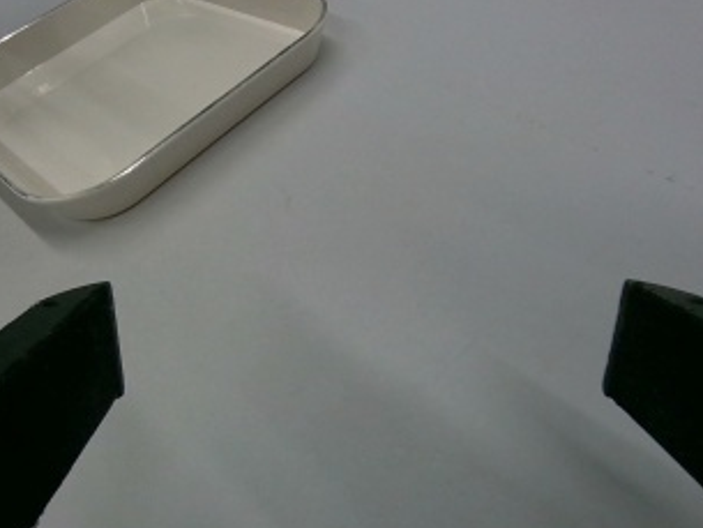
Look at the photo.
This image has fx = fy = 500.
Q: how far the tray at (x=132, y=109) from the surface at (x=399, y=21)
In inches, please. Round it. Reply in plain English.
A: The distance from the tray at (x=132, y=109) to the surface at (x=399, y=21) is 5 inches.
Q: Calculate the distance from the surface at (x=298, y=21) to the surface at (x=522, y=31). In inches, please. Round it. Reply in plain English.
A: The distance separating the surface at (x=298, y=21) and the surface at (x=522, y=31) is roughly 4 inches.
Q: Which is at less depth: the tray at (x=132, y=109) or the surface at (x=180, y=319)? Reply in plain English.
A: The tray at (x=132, y=109) and the surface at (x=180, y=319) differ in depth, and the closer of them is the surface at (x=180, y=319).
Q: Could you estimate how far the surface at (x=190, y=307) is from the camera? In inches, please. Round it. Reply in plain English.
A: The surface at (x=190, y=307) lies at roughly 6 inches from the camera.
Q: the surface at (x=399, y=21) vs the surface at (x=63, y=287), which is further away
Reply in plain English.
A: Between the surface at (x=399, y=21) and the surface at (x=63, y=287), the greater distance from the camera belongs to the surface at (x=399, y=21).
